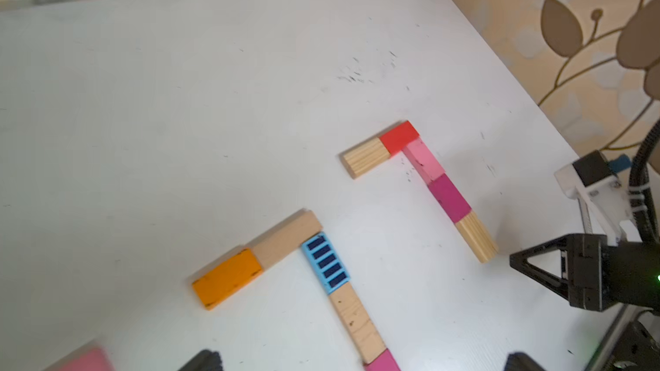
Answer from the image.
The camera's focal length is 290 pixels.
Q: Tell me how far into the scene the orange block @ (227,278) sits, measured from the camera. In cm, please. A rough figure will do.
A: 28
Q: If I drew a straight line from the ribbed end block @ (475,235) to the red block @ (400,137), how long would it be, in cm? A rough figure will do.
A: 16
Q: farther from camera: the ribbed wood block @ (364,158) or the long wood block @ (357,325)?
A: ribbed wood block
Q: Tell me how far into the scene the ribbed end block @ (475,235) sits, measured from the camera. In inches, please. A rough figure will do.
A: 15
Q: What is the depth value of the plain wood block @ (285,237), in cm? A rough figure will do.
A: 31
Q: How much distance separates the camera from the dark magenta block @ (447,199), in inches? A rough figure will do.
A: 15
